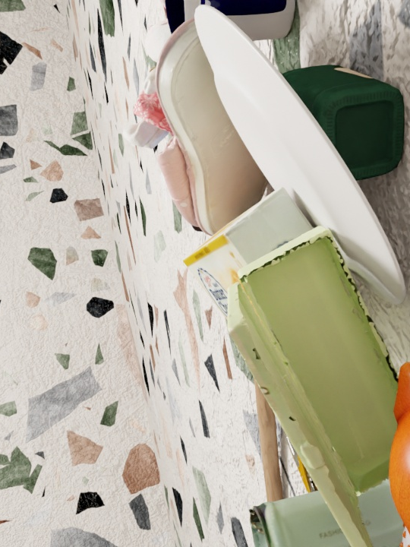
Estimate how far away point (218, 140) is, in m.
0.619
